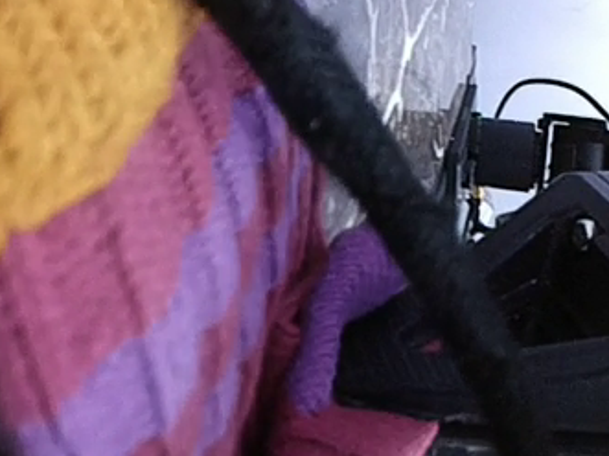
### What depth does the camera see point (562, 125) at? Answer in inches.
~20 inches

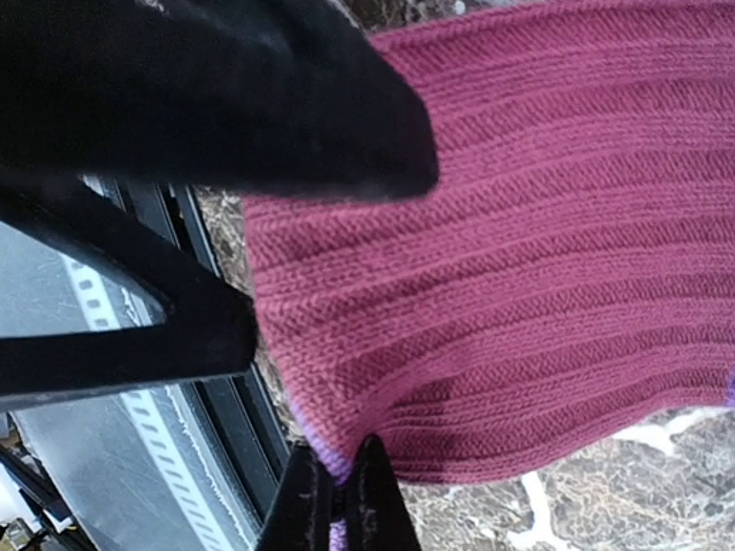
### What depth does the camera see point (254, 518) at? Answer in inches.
~9 inches

